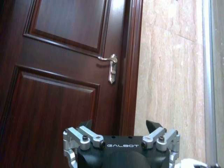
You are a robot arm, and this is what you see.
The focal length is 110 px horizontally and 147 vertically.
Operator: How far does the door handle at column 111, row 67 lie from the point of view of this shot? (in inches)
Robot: 27.6
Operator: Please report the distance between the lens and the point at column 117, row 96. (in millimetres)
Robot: 685
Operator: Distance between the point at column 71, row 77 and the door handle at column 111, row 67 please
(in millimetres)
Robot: 235
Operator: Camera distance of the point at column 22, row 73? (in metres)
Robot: 0.579
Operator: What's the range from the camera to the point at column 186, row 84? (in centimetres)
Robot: 70.6
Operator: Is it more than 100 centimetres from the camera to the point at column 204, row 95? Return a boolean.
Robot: false
